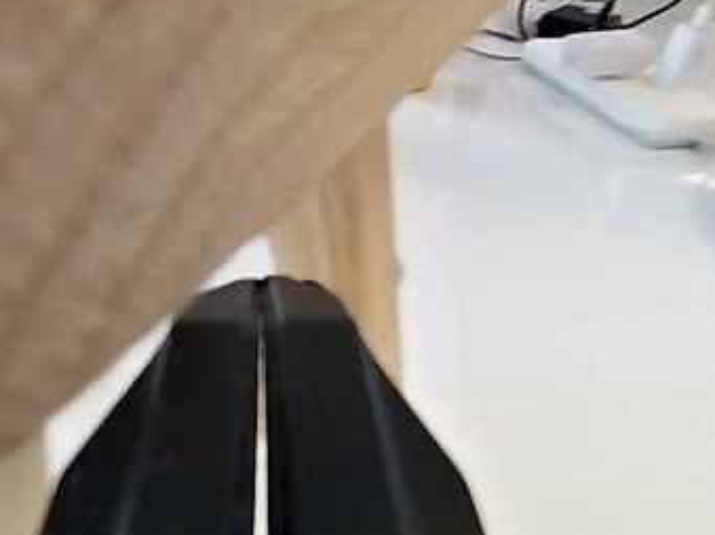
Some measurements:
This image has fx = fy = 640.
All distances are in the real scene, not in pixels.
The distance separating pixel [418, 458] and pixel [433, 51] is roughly 7.6 cm.
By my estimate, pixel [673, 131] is 60.1 cm from the camera.
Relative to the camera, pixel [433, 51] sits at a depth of 11.7 cm.
